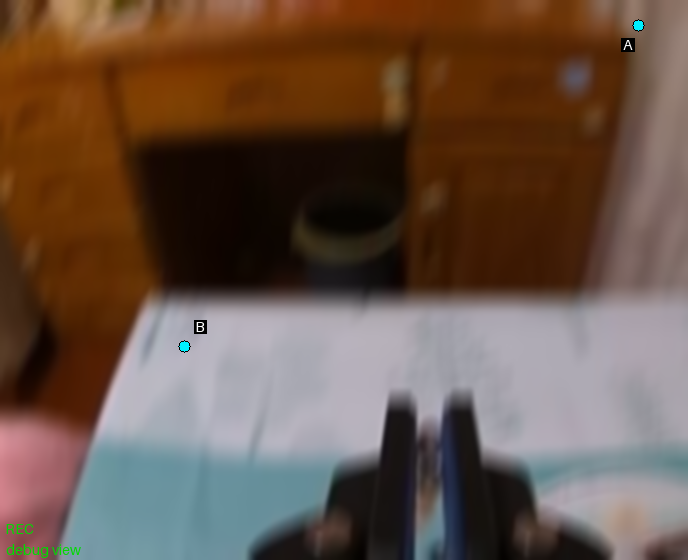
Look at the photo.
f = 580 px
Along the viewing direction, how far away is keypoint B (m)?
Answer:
Depth: 0.421 m.
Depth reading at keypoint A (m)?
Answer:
Estimated at 0.770 m.
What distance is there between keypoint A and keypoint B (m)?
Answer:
roughly 0.816 m
